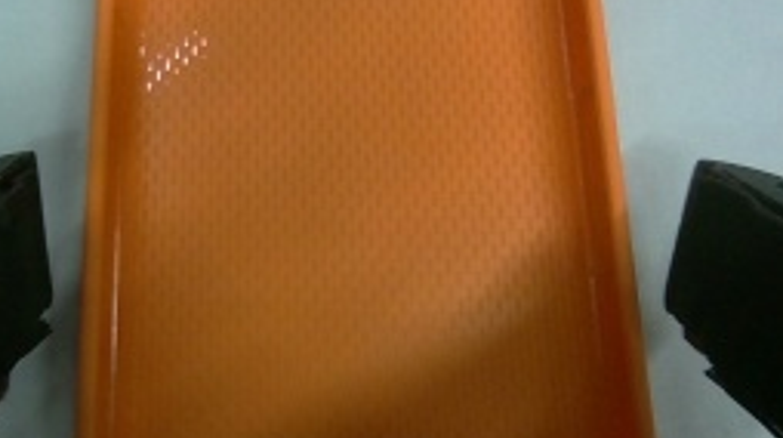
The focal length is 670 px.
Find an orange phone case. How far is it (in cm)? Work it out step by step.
Position in the image: (359, 174)
Opposite edges: (90, 160), (618, 160)
Size in pixels = 618 - 90 = 528 px
True size ~ 7.9 cm
Distance = focal length * true size / size in pixels = 670 * 7.9 / 528 = 10.0 cm
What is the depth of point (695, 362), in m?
0.097
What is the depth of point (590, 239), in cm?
10.1
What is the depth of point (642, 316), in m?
0.099
